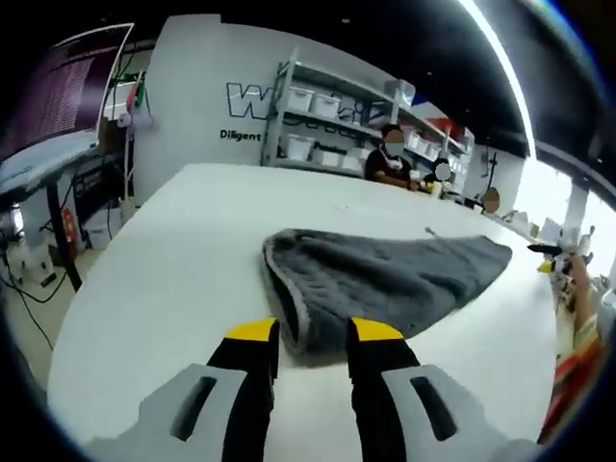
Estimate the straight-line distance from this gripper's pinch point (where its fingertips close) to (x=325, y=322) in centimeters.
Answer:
2.0

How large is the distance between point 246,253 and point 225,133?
2.483m

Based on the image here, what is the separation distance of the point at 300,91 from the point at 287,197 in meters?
1.847

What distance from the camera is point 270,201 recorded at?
17.35 inches

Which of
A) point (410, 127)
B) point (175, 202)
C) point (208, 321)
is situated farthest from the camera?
point (410, 127)

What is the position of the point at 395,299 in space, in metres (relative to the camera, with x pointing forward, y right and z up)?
(0.174, 0.079, -0.066)

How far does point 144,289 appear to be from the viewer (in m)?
0.135

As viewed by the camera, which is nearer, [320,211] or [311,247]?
[311,247]

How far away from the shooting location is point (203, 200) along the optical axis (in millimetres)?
374

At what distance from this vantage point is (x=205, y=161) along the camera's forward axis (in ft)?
7.180

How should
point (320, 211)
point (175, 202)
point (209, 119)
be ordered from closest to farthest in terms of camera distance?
1. point (175, 202)
2. point (320, 211)
3. point (209, 119)

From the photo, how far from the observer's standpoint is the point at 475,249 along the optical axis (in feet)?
1.233

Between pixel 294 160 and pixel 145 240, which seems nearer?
pixel 145 240

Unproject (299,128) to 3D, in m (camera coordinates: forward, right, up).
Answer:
(2.528, -0.162, 1.381)

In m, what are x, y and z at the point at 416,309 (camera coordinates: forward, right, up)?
(0.162, 0.097, -0.074)

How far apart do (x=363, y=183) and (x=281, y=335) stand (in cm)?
104.5

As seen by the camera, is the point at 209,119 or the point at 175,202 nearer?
the point at 175,202

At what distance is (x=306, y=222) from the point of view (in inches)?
14.24

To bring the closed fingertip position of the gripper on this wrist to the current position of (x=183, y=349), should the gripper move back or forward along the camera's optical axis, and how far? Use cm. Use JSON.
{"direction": "back", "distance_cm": 2.3}

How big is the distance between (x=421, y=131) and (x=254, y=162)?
3301 mm

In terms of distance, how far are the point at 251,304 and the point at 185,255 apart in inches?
4.19

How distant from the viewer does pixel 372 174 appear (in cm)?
176.9

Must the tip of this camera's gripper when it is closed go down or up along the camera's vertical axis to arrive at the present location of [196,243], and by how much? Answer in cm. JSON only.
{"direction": "up", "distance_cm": 3.3}

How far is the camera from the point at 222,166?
781 mm

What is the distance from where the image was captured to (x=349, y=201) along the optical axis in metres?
0.582

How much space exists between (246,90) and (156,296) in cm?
268.4

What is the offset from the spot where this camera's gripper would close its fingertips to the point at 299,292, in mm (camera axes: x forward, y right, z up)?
(23, -6, 4)
